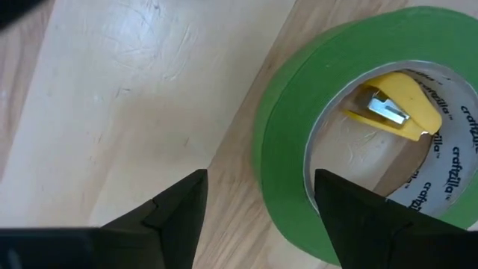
1. How far do the arm's fingertips sit from the green tape roll located at (426, 33)?
8.6 centimetres
